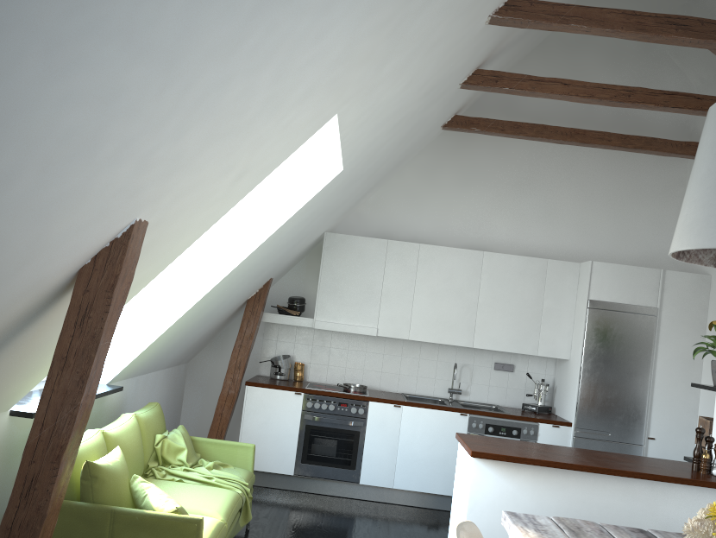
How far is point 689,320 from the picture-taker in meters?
6.84

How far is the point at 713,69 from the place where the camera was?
7.29m

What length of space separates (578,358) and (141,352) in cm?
384

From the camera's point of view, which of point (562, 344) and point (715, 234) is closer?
point (715, 234)

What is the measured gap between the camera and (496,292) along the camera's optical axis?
7.14 meters

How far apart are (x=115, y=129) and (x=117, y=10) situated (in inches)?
19.6

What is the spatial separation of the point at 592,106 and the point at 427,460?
12.7 ft

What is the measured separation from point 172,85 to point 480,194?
5849mm

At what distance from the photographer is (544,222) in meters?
7.65

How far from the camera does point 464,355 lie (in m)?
7.56

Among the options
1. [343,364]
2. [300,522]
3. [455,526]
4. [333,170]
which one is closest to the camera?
[455,526]

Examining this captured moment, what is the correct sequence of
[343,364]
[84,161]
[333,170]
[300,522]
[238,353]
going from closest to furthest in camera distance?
[84,161] < [333,170] < [300,522] < [238,353] < [343,364]

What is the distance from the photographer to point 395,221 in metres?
7.65

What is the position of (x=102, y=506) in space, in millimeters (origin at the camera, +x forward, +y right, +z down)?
(3481, -1174, 1089)

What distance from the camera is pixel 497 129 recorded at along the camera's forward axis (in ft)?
23.8

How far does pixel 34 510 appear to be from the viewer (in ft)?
8.84

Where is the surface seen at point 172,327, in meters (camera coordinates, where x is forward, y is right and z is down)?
(5.24, -1.28, 0.40)

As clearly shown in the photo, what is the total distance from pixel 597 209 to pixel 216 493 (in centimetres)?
486

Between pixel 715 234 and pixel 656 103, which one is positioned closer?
pixel 715 234

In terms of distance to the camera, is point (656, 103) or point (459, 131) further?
point (459, 131)

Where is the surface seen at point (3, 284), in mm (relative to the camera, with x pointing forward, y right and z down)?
(2325, -1089, 48)

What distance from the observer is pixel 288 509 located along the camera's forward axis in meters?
6.17

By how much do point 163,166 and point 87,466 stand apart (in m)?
1.70
